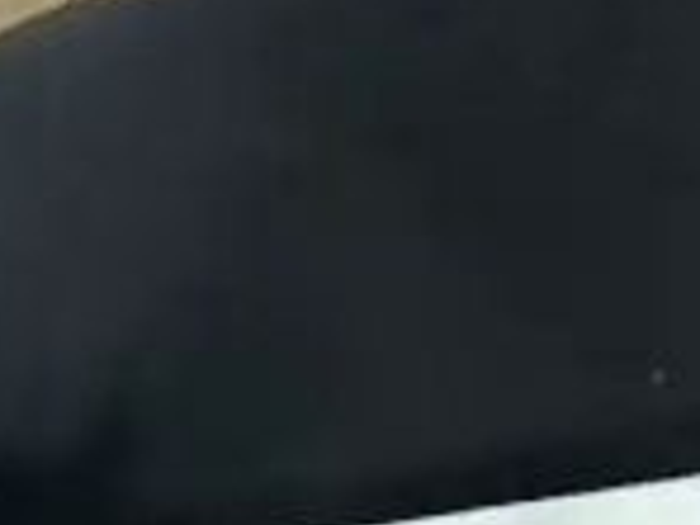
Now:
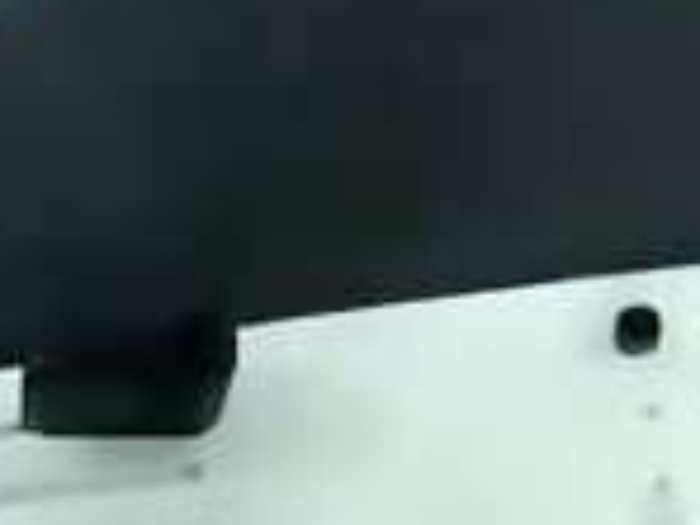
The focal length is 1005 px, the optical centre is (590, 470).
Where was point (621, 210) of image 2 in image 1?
[549, 394]
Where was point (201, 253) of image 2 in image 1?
[86, 456]
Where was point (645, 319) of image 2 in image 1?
out of view
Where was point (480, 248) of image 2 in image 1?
[376, 454]
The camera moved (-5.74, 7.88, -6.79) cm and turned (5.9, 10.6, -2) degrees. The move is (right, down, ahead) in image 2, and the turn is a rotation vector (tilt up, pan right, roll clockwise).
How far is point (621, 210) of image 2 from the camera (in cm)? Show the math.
Match in image 1: (549, 394)
Lens distortion: small
Without the rotation = (549, 394) rotated by (-5.9, -10.6, 2) degrees = (360, 493)
Shift in y = 493 - 210 = 283 px
Pixels from centre = 493 - 470 = 23 px
Depth = (focal length · move down - pixels from centre · move ahead) / shift = (1005 · 7.88 - 23 · (-6.79)) / 283 = (7919.4 - (-156.17)) / 283 = 8075.57 / 283 = 28.5 cm
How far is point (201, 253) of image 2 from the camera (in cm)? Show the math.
Match in image 1: (86, 456)
Lens distortion: too large to triangulate
Depth by eye ≈ 27.7 cm
